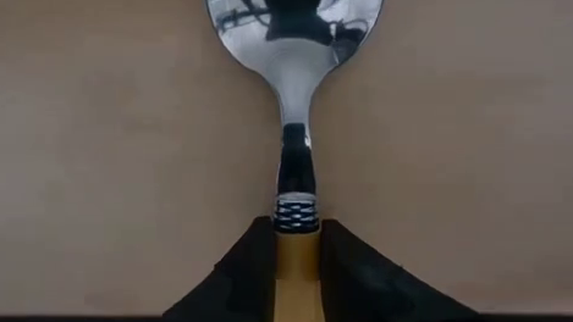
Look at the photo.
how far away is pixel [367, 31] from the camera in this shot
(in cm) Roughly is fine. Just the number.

10

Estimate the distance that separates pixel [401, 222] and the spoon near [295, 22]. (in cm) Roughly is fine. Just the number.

7

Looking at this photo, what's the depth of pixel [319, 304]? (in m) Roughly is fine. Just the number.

0.10

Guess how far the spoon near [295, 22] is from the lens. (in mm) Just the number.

98

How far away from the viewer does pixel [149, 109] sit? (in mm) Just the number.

118

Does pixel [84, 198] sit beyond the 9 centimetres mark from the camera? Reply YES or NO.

YES

